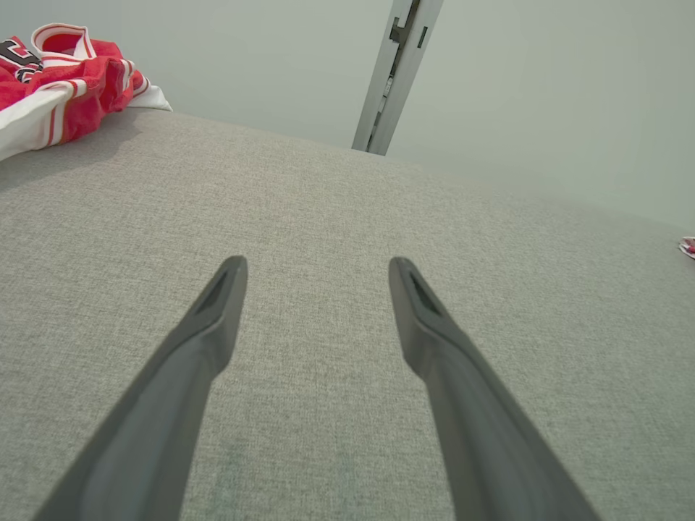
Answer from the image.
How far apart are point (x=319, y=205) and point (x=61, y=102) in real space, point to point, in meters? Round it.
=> 0.21 m
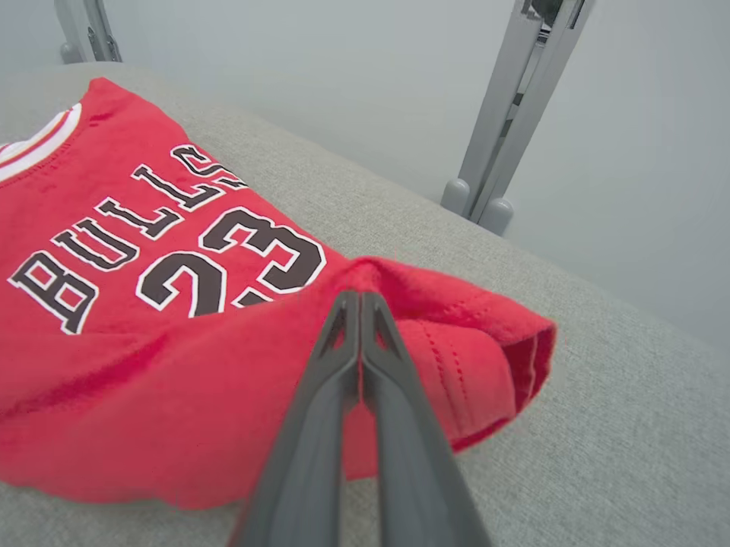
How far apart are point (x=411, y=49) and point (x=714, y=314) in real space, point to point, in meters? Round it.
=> 0.54 m
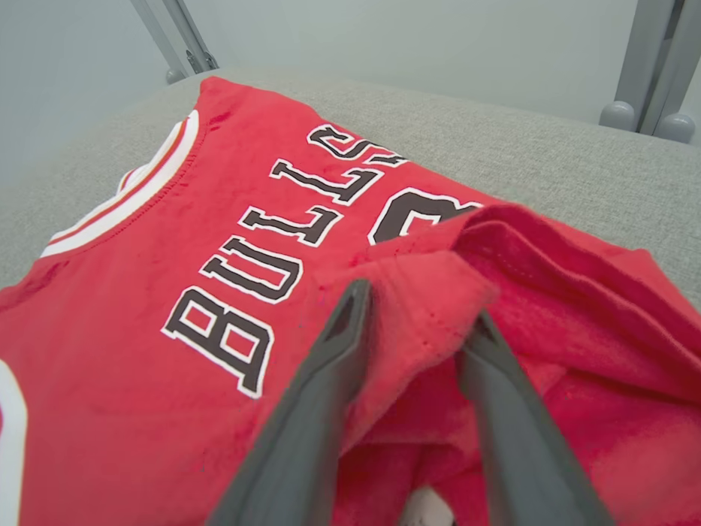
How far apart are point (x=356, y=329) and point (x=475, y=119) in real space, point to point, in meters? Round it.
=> 0.23 m
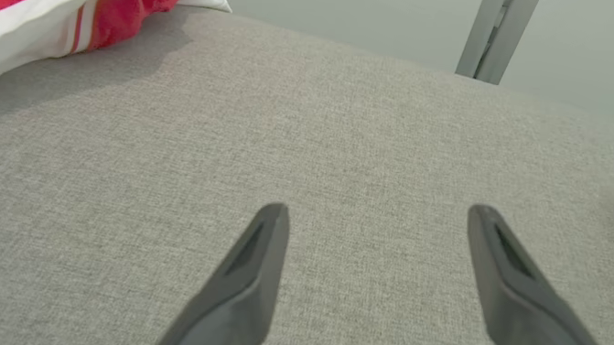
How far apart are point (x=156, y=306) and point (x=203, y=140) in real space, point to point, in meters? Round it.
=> 0.10 m
